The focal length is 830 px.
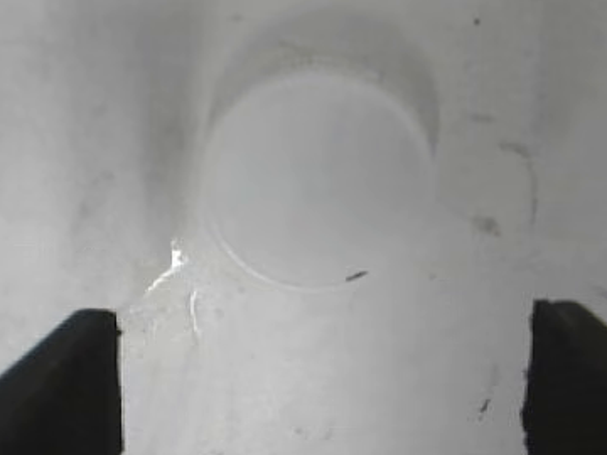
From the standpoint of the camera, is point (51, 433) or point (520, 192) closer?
point (51, 433)

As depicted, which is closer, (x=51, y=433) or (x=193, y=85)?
(x=51, y=433)

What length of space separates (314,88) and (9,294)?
0.07 metres

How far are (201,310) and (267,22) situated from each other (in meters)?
0.05

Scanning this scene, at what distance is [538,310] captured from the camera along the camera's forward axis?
0.12 meters

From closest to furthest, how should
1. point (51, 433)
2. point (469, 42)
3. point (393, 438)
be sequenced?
1. point (51, 433)
2. point (469, 42)
3. point (393, 438)

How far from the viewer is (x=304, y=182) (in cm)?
13.8

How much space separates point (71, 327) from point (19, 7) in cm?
5.1

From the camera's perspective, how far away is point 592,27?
4.91 inches

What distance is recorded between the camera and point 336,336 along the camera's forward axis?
15.1cm

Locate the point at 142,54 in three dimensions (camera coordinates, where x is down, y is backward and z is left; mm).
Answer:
(-27, -129, 25)

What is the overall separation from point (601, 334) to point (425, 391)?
5.5cm

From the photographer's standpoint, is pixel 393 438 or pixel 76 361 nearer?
pixel 76 361

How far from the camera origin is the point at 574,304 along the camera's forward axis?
4.63 inches

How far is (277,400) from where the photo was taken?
6.20 inches

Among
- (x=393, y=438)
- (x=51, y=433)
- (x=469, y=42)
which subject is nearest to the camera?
(x=51, y=433)

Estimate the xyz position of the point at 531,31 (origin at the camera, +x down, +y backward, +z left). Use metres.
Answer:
(-0.030, -0.125, -0.035)

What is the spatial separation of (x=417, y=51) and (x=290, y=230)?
0.122 feet

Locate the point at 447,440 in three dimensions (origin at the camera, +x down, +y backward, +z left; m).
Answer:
(0.041, -0.160, -0.028)

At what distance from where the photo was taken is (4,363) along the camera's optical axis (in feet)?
0.51

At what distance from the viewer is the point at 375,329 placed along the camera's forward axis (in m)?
0.15

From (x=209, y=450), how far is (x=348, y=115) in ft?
0.24

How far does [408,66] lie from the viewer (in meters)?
0.13
